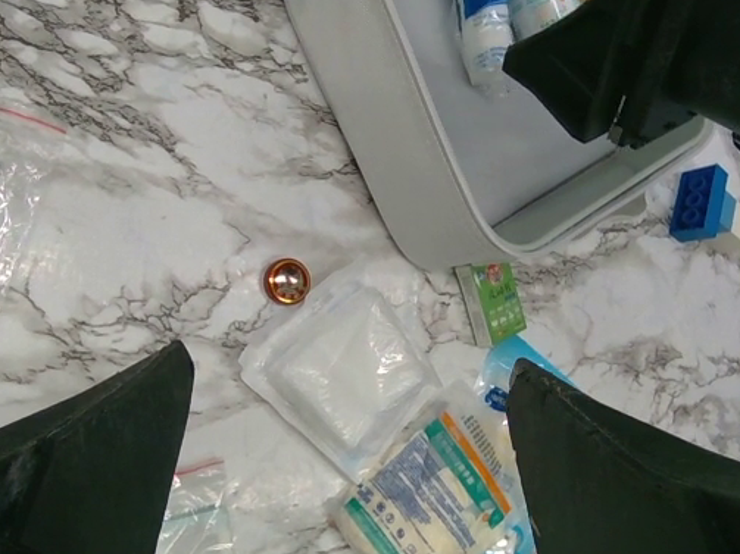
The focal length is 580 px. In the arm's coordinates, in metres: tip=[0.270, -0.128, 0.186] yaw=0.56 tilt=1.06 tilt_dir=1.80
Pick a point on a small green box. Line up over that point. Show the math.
Small green box: pixel (490, 291)
Spot straight below the gripper: (186, 362)
Error right in the picture ≈ 0.191 m
Error up in the picture ≈ 0.045 m
Picture right, in the arm's axes = (cos(yaw), sin(yaw)) = (cos(0.56), sin(0.56)) = (0.847, 0.531)
Picture up, in the arm's axes = (-sin(yaw), cos(yaw)) = (-0.531, 0.847)
Move = error right × picture right + error up × picture up = 0.191 × (0.847, 0.531) + 0.045 × (-0.531, 0.847) = (0.138, 0.140) m
Target = tip + move = (0.270, -0.128) + (0.138, 0.140) = (0.408, 0.012) m
Length of the move = √(0.138² + 0.140²) = 0.197 m
Lined up already (within 0.02 m)? 0.197 ≥ 0.02, so no
